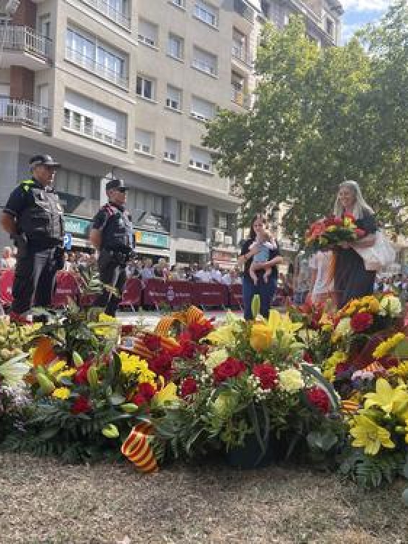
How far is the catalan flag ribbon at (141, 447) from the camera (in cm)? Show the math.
Opposite edges: (143, 423), (143, 471)
Physical span ≈ 22.1 cm
Span in the image = 471 - 423 = 48 px
Focal length ≈ 730 px
Depth = focal length · physical span / span in the image = 730 · 22.1 / 48 = 336.1 cm
